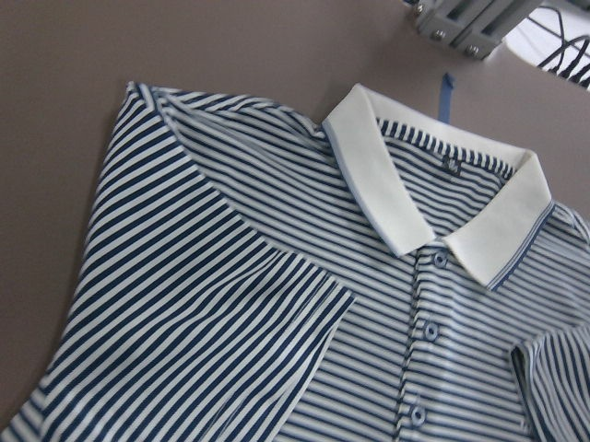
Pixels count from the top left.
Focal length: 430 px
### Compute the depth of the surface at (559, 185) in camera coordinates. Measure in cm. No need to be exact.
The surface at (559, 185) sits about 35 cm away.

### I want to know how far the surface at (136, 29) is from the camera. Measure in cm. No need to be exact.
It's roughly 26 cm from the lens.

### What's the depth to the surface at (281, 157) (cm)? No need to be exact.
Depth: 27 cm.

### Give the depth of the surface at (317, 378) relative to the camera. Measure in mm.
It's roughly 232 mm from the lens.

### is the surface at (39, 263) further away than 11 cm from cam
Yes

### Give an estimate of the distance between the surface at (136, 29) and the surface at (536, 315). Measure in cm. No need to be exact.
Straight line: 33 cm.

